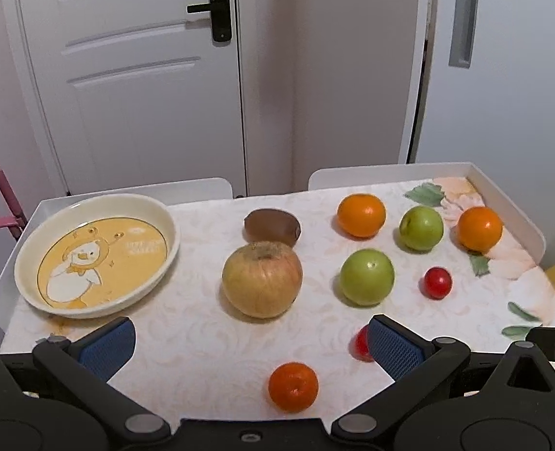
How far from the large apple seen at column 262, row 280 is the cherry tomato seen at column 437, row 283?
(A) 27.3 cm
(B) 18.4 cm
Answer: (B) 18.4 cm
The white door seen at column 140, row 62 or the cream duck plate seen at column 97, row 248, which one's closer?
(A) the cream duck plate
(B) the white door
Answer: (A) the cream duck plate
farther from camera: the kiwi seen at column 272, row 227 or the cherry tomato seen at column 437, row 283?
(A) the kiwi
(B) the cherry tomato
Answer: (A) the kiwi
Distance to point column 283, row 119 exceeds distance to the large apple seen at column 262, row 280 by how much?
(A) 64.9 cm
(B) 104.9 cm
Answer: (B) 104.9 cm
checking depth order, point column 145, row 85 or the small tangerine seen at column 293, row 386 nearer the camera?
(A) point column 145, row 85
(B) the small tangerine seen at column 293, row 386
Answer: (B) the small tangerine seen at column 293, row 386
